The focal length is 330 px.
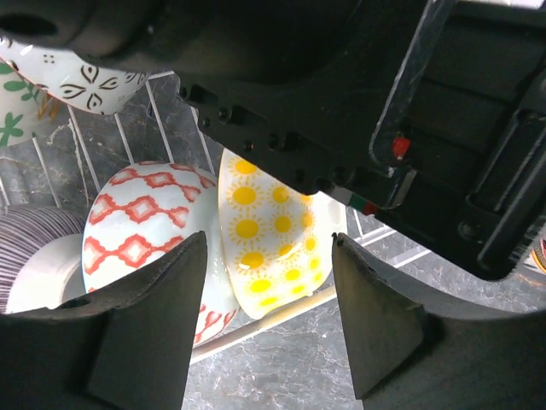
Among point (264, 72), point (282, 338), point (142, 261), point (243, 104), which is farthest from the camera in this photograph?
point (282, 338)

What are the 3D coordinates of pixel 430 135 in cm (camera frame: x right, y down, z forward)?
(3.6, -1.6, 7.5)

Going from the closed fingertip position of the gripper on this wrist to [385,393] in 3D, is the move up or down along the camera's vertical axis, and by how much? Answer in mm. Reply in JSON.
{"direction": "down", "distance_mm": 31}

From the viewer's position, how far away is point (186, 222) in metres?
0.161

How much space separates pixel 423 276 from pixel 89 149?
13.78 inches

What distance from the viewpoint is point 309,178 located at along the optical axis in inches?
3.26

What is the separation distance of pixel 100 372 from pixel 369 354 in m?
0.069

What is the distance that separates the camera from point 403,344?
0.070 meters

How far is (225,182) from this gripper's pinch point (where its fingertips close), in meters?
0.038

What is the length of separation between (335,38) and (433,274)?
1.197 feet

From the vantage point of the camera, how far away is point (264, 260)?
164 mm

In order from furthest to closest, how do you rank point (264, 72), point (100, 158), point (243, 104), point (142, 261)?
point (100, 158) > point (142, 261) > point (243, 104) > point (264, 72)

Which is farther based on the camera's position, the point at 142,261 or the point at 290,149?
the point at 142,261

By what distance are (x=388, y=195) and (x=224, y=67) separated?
0.137 ft

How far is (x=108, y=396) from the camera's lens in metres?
0.066

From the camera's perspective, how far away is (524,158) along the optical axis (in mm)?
63

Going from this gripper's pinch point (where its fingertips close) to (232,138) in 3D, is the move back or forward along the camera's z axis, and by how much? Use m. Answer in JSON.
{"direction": "back", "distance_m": 0.051}

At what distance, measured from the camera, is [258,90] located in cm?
8.2

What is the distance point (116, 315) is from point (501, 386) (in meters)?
0.065

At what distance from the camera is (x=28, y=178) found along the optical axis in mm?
249

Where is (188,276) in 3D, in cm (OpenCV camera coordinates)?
(-2.9, 2.4, 11.6)

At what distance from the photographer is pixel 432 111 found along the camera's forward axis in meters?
0.074

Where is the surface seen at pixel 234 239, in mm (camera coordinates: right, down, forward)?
(-19, 16, 160)

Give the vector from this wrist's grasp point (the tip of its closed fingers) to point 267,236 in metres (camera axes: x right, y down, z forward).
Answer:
(-0.001, -0.002, 0.012)

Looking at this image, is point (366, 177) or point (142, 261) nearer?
point (366, 177)

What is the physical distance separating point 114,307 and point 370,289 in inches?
2.55

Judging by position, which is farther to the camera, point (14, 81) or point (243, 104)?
point (14, 81)
